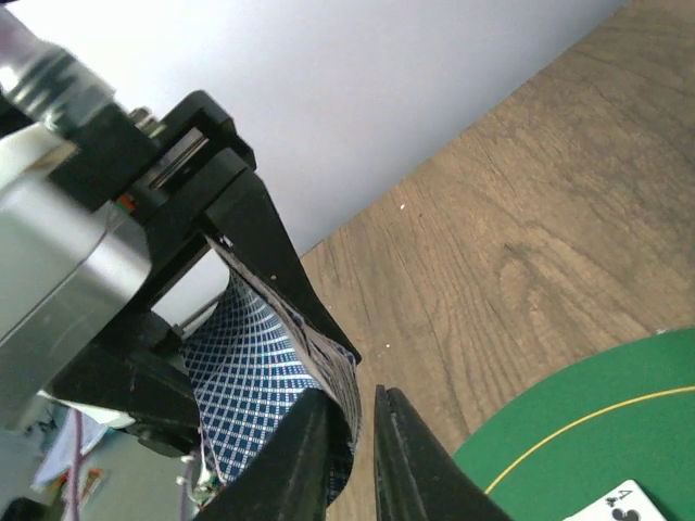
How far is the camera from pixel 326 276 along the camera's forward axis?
56.8cm

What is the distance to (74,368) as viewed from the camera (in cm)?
11.7

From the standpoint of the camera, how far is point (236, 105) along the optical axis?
0.552 metres

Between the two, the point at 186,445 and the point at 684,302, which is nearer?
the point at 684,302

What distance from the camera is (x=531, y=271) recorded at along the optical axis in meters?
0.361

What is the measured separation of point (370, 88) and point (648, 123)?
322mm

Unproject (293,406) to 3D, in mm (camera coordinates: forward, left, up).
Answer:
(82, 10, -28)

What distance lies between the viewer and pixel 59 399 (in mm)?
118

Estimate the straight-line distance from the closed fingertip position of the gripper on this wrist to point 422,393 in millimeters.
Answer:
294

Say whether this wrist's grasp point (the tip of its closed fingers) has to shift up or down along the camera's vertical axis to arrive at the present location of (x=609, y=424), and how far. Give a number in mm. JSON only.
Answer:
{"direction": "down", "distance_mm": 69}

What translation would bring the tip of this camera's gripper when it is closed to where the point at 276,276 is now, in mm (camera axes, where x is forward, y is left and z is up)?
(40, 24, 29)

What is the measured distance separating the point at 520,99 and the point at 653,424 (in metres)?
0.378

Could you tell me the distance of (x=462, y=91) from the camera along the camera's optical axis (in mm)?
578

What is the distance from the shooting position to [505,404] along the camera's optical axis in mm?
316

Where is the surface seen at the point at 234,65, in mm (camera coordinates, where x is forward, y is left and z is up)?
(520, 138, 241)

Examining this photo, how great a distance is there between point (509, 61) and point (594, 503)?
518mm

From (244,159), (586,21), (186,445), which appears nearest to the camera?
(244,159)

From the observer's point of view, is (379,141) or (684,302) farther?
(379,141)

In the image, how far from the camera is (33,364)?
0.220 feet

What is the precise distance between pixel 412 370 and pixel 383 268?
14.1 cm

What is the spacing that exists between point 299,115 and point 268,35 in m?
0.105

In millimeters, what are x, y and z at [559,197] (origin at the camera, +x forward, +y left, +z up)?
(383, -195, 58)

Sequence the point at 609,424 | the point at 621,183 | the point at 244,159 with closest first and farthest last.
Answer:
the point at 244,159 < the point at 609,424 < the point at 621,183

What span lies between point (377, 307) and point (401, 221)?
0.118 m

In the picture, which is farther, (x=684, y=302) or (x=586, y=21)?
(x=586, y=21)

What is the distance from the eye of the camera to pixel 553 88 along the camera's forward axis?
466mm

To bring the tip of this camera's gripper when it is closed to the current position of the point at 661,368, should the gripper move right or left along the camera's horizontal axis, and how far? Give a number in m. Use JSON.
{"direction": "right", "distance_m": 0.196}
